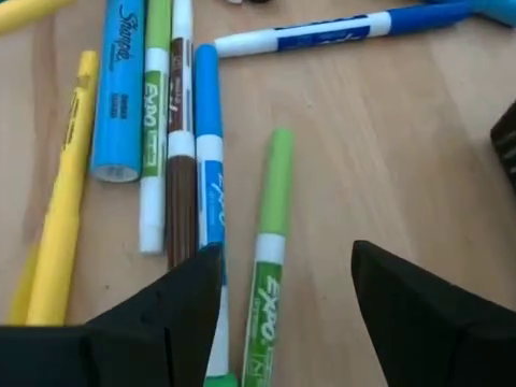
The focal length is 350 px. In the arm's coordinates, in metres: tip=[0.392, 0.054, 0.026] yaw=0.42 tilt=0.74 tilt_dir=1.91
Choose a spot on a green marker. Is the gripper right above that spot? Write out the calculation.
Green marker: pixel (270, 247)
Going straight down, the gripper lands at: (275, 265)
Error right in the picture: about -0.001 m
Error up in the picture: about 0.007 m
Picture right, in the arm's axes = (cos(yaw), sin(yaw)) = (cos(0.42), sin(0.42)) = (0.913, 0.408)
Picture up, in the arm's axes = (-sin(yaw), cos(yaw)) = (-0.408, 0.913)
Move = error right * picture right + error up * picture up = -0.001 * (0.913, 0.408) + 0.007 * (-0.408, 0.913) = (-0.004, 0.006) m
Target = tip + move = (0.392, 0.054) + (-0.004, 0.006) = (0.388, 0.060) m
Length of the move = sqrt((-0.004)^2 + 0.006^2) = 0.007 m
Lined up (within 0.02 m)? 0.007 < 0.02, so yes
